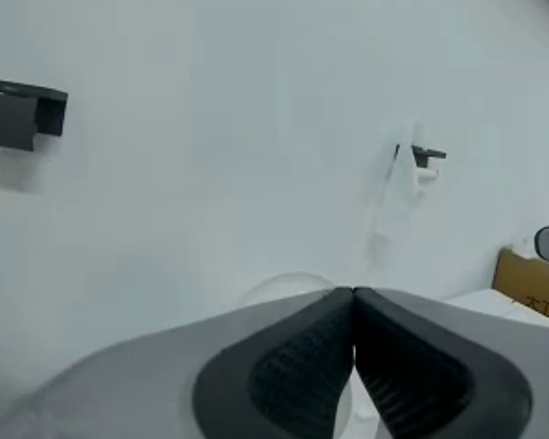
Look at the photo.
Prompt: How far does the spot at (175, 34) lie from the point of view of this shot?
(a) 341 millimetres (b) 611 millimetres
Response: (b) 611 millimetres

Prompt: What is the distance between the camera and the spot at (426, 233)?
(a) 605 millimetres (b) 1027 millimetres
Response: (b) 1027 millimetres

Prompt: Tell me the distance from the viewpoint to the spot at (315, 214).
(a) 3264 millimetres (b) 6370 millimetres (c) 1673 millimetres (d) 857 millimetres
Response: (d) 857 millimetres

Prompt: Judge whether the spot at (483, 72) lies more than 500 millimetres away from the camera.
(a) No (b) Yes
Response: (b) Yes

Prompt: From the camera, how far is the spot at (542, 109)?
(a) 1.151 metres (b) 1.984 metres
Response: (a) 1.151 metres

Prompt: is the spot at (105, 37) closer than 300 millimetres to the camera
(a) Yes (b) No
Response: (b) No

